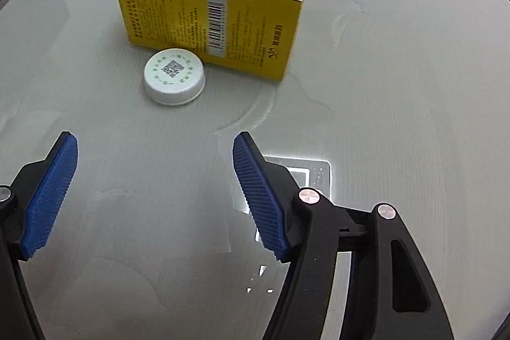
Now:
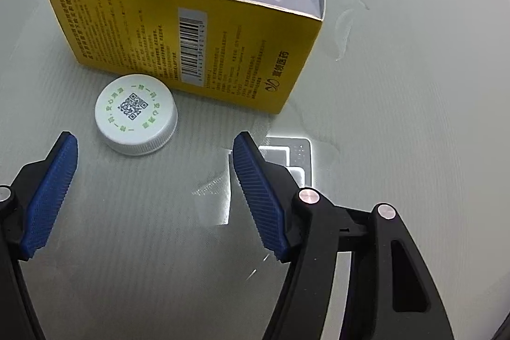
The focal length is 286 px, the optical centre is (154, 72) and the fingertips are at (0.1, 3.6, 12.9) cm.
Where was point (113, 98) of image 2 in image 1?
[158, 63]
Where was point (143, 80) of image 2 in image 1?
[180, 52]
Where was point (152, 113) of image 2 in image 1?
[187, 73]
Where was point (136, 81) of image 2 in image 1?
[175, 52]
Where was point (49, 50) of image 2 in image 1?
[101, 36]
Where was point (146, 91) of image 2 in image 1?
[183, 59]
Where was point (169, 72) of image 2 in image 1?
[200, 46]
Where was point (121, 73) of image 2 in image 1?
[163, 48]
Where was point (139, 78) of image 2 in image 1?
[177, 51]
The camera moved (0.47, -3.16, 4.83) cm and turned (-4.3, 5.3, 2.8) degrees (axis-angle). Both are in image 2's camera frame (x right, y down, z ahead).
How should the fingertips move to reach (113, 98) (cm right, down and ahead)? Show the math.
Match in image 1: (158, 63)
Lens distortion: small
Corrected for the turn = (158, 63) rotated by (4.3, -5.3, -2.8) degrees = (130, 42)
Disparity in y = 42 − 98 = -56 px
Pixels from centre = 42 − 72 = -30 px
Depth = (focal length × move down − pixels from centre × move ahead) / disparity = (286 × (-3.16) − (-30) × 4.83) / (-56) = (-903.76 − (-144.9)) / (-56) = -758.86 / (-56) = 13.6 cm
Right of the camera = (x − centre x) × depth / focal length = (113 − 154) × 13.6 / 286 = -1.9 cm
Down from the camera = (y − centre y) × depth / focal length = (98 − 72) × 13.6 / 286 = 1.2 cm
Offset = (right, down, depth) − fingertips = (-1.9, 1.2, 13.6) − (0.1, 3.6, 12.9) = (-2.0, -2.4, 0.7) cm
Is that point where the fingertips would close? no
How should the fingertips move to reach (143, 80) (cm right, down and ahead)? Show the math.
Match in image 1: (180, 52)
Lens distortion: small
Corrected for the turn = (180, 52) rotated by (4.3, -5.3, -2.8) degrees = (152, 30)
Disparity in y = 30 − 80 = -50 px
Pixels from centre = 30 − 72 = -42 px
Depth = (focal length × move down − pixels from centre × move ahead) / disparity = (286 × (-3.16) − (-42) × 4.83) / (-50) = (-903.76 − (-202.86)) / (-50) = -700.9 / (-50) = 14.0 cm
Right of the camera = (x − centre x) × depth / focal length = (143 − 154) × 14.0 / 286 = -0.5 cm
Down from the camera = (y − centre y) × depth / focal length = (80 − 72) × 14.0 / 286 = 0.4 cm
Offset = (right, down, depth) − fingertips = (-0.5, 0.4, 14.0) − (0.1, 3.6, 12.9) = (-0.6, -3.2, 1.1) cm
Is that point where the fingertips would close? no
